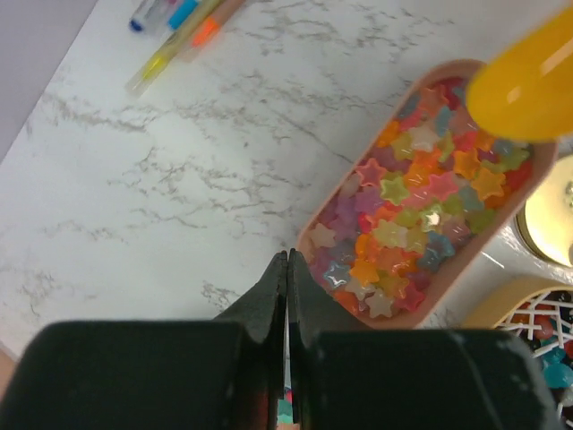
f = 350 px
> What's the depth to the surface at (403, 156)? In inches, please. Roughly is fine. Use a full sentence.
The camera sees the surface at (403, 156) at a depth of 10 inches.
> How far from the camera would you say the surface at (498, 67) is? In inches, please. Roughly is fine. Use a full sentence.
From the look of it, the surface at (498, 67) is 7 inches from the camera.
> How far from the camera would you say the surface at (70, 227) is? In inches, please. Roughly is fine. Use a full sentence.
Looking through the camera, the surface at (70, 227) is about 12 inches away.
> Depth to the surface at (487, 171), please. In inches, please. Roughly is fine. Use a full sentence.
The depth of the surface at (487, 171) is 9 inches.
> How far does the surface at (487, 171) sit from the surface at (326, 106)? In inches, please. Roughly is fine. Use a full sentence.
distance from the surface at (326, 106) to the surface at (487, 171) is roughly 5 inches
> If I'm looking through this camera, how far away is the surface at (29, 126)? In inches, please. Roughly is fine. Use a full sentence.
Looking through the camera, the surface at (29, 126) is about 12 inches away.
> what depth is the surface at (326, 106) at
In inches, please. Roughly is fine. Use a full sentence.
Relative to the camera, the surface at (326, 106) sits at a depth of 11 inches.
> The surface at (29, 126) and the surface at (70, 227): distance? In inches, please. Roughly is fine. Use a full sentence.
Measured in 3D, the distance from the surface at (29, 126) to the surface at (70, 227) is 4 inches.
